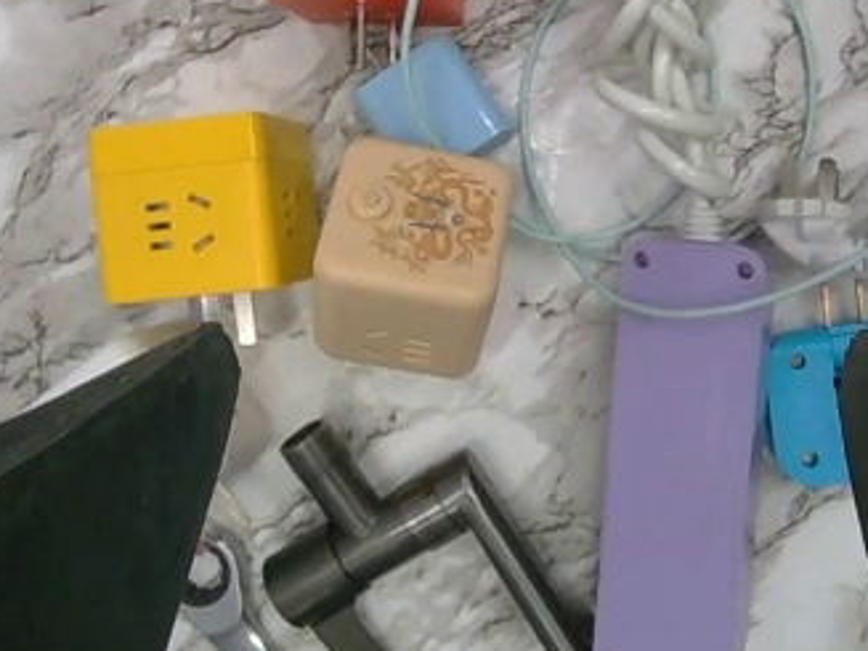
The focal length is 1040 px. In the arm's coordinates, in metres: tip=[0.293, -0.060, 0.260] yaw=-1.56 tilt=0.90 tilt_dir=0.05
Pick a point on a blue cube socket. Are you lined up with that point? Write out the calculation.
Blue cube socket: pixel (468, 123)
Where the gripper would land, going straight down: (599, 297)
Error right in the image ≈ -0.045 m
Error up in the image ≈ 0.060 m
Image right, in the arm's axes = (cos(yaw), sin(yaw)) = (cos(-1.56), sin(-1.56)) = (0.011, -1.000)
Image up, in the arm's axes = (-sin(yaw), cos(yaw)) = (1.000, 0.011)
Move = error right × image right + error up × image up = -0.045 × (0.011, -1.000) + 0.060 × (1.000, 0.011) = (0.060, 0.046) m
Goal = tip + move = (0.293, -0.060) + (0.060, 0.046) = (0.353, -0.014) m
Distance to move = √(0.060² + 0.046²) = 0.076 m
Lined up (within 0.02 m)? 0.076 ≥ 0.02, so no
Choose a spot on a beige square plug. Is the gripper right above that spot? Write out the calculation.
Beige square plug: pixel (415, 219)
Where the gripper would land, going straight down: (599, 297)
Error right in the image ≈ -0.056 m
Error up in the image ≈ 0.027 m
Image right, in the arm's axes = (cos(yaw), sin(yaw)) = (cos(-1.56), sin(-1.56)) = (0.011, -1.000)
Image up, in the arm's axes = (-sin(yaw), cos(yaw)) = (1.000, 0.011)
Move = error right × image right + error up × image up = -0.056 × (0.011, -1.000) + 0.027 × (1.000, 0.011) = (0.026, 0.056) m
Goal = tip + move = (0.293, -0.060) + (0.026, 0.056) = (0.319, -0.004) m
Distance to move = √(0.026² + 0.056²) = 0.062 m
Lined up (within 0.02 m)? 0.062 ≥ 0.02, so no
